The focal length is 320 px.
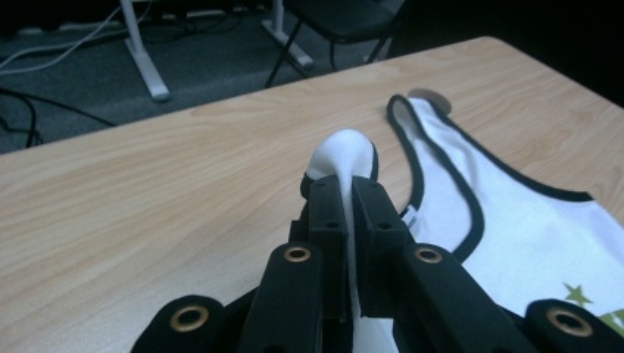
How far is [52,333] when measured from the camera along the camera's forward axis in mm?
159

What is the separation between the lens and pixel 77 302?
0.169 m

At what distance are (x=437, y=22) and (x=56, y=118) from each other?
1380 millimetres

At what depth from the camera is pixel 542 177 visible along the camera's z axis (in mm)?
294

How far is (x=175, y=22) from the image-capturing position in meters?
1.781

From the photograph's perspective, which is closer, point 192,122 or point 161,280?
point 161,280

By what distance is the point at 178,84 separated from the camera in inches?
56.38

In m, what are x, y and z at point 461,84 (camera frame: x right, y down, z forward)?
(0.181, -0.112, 0.385)

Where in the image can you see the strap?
(343, 150)

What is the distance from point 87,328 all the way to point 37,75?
1.641 m

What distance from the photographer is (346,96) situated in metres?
0.333

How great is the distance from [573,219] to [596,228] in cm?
1.6

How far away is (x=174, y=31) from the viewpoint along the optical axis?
1.719m

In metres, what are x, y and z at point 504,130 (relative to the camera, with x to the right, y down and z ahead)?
(0.203, -0.050, 0.336)

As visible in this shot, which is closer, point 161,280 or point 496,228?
point 161,280

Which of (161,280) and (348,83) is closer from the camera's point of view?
(161,280)

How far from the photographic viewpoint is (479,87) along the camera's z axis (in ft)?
1.268

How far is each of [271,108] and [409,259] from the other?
25.4cm
